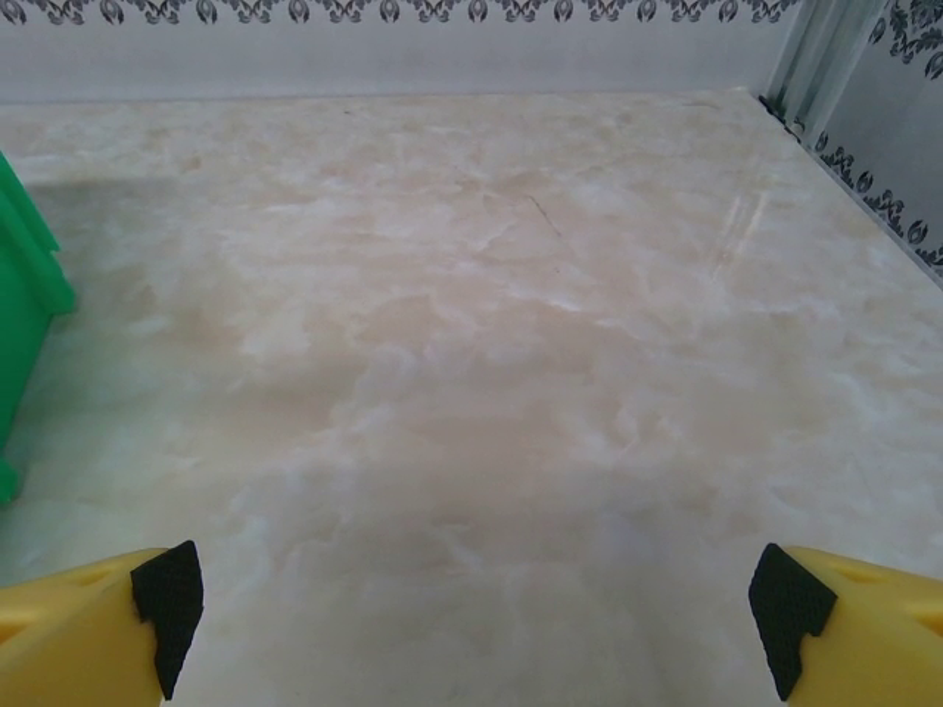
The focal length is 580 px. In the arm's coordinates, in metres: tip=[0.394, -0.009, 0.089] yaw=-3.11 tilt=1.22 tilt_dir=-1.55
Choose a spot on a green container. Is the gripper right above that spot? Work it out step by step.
Green container: at (37, 293)
Where the gripper would land: below the image
Gap right in the image ≈ -0.173 m
Gap up in the image ≈ 0.141 m
Image right, in the arm's axes = (cos(yaw), sin(yaw)) = (cos(-3.11), sin(-3.11)) = (-1.000, -0.032)
Image up, in the arm's axes = (-sin(yaw), cos(yaw)) = (0.032, -1.000)
Move = gap right · image right + gap up · image up = -0.173 · (-1.000, -0.032) + 0.141 · (0.032, -1.000) = (0.178, -0.135) m
Target = tip + move = (0.394, -0.009) + (0.178, -0.135) = (0.572, -0.144) m
Length of the move = √(0.178² + (-0.135)²) = 0.223 m
Lined up (within 0.02 m)? 0.223 ≥ 0.02, so no
